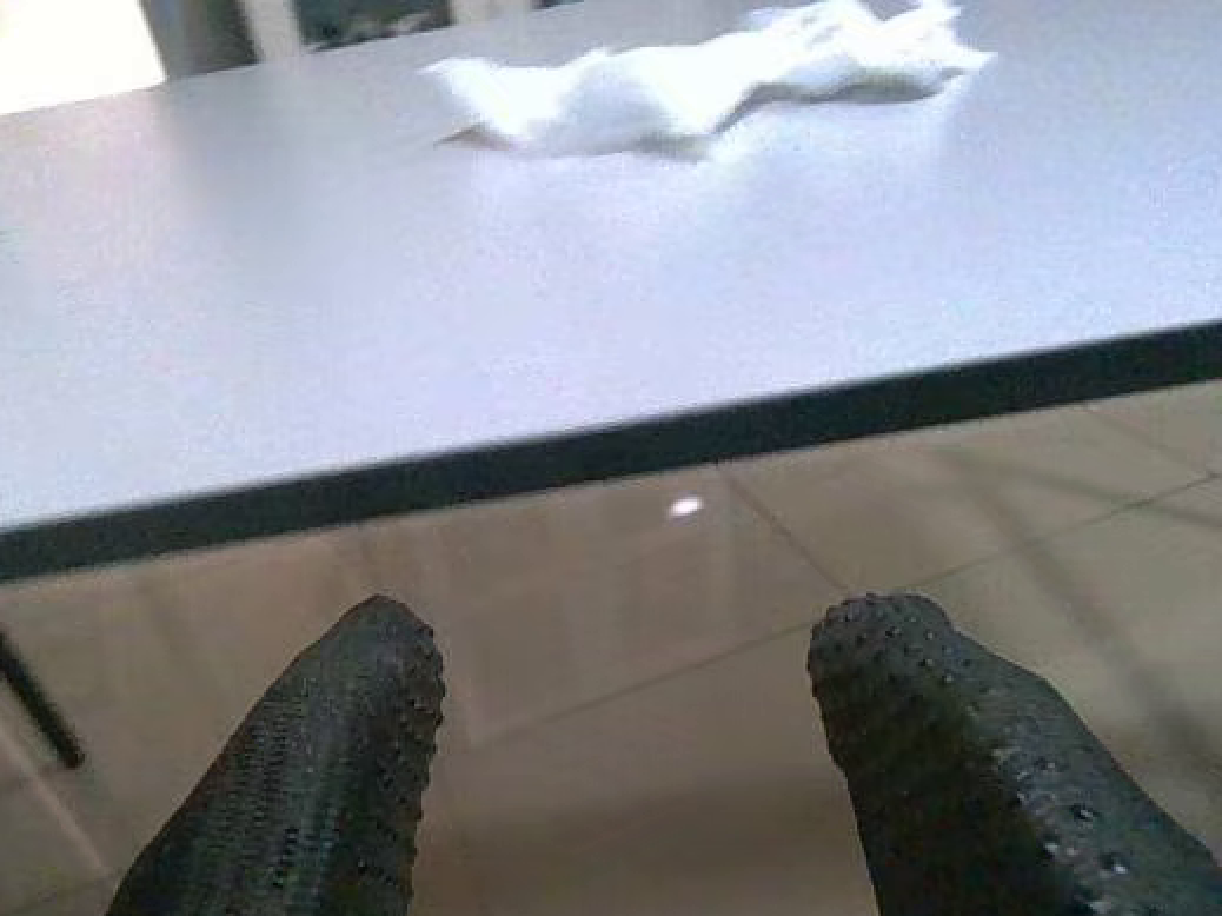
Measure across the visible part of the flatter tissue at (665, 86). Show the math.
Physical size ≈ 20.1 cm
Opposite edges: (470, 117), (958, 40)
Size in the image = √((958 − 470)² + (117 − 40)²) = 494 px
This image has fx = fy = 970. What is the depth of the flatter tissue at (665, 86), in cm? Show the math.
Distance = focal length × physical size / size in the image = 970 × 20.1 / 494 = 39.5 cm
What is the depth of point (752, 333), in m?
0.24
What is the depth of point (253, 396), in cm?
25.4
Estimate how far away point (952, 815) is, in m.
0.07
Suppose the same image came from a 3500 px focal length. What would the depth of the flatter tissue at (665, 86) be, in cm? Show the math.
Distance = focal length × physical size / size in the image = 3500 × 20.1 / 494 = 142.4 cm
